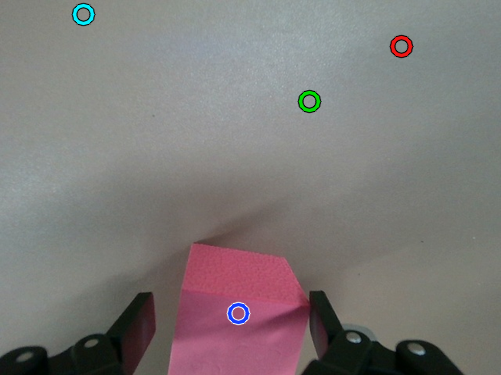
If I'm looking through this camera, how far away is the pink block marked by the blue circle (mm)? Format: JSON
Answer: {"estimate_mm": 136}
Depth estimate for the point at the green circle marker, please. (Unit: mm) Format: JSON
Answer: {"estimate_mm": 175}
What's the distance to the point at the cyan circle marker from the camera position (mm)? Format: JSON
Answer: {"estimate_mm": 158}
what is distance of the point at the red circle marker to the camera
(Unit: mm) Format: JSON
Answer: {"estimate_mm": 174}
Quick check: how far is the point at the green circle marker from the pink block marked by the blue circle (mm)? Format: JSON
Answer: {"estimate_mm": 120}
